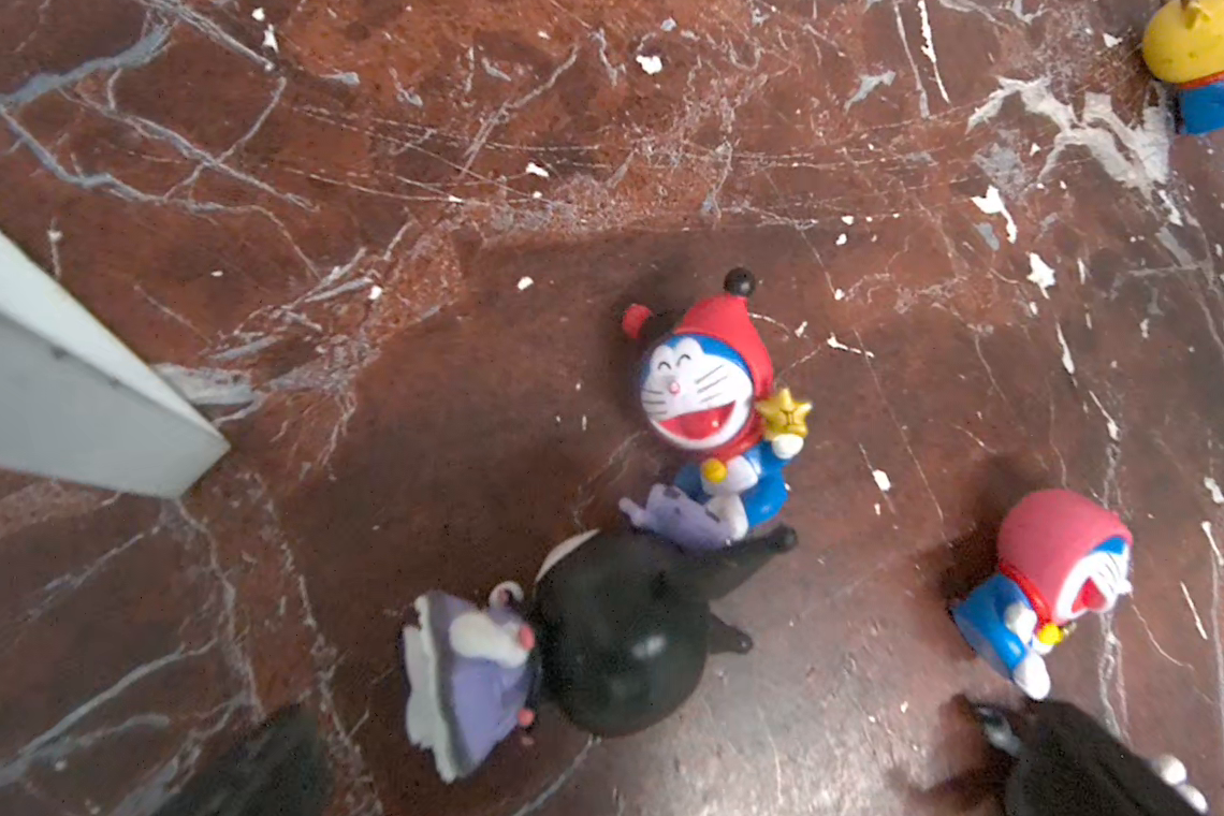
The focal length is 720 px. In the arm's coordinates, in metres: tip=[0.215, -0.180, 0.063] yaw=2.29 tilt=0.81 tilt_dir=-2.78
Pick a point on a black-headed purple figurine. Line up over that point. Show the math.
Black-headed purple figurine: pixel (597, 652)
Where the gripper would land: (616, 716)
Offset right in the picture ≈ -0.003 m
Offset up in the picture ≈ 0.010 m
Picture right, in the arm's axes = (cos(yaw), sin(yaw)) = (cos(2.29), sin(2.29)) = (-0.659, 0.752)
Picture up, in the arm's axes = (-sin(yaw), cos(yaw)) = (-0.752, -0.659)
Move = offset right × picture right + offset up × picture up = -0.003 × (-0.659, 0.752) + 0.010 × (-0.752, -0.659) = (-0.006, -0.009) m
Target = tip + move = (0.215, -0.180) + (-0.006, -0.009) = (0.209, -0.189) m
Distance to move = √((-0.006)² + (-0.009)²) = 0.011 m
Lined up before moving (within 0.02 m)? 0.011 < 0.02, so yes
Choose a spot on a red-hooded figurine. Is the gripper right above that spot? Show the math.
Red-hooded figurine: pixel (712, 387)
Where the gripper would land: (616, 716)
Offset right in the picture ≈ 0.020 m
Offset up in the picture ≈ 0.053 m
Picture right, in the arm's axes = (cos(yaw), sin(yaw)) = (cos(2.29), sin(2.29)) = (-0.659, 0.752)
Picture up, in the arm's axes = (-sin(yaw), cos(yaw)) = (-0.752, -0.659)
Move = offset right × picture right + offset up × picture up = 0.020 × (-0.659, 0.752) + 0.053 × (-0.752, -0.659) = (-0.053, -0.020) m
Target = tip + move = (0.215, -0.180) + (-0.053, -0.020) = (0.162, -0.200) m
Distance to move = √((-0.053)² + (-0.020)²) = 0.057 m
Lined up (within 0.02 m)? 0.057 ≥ 0.02, so no
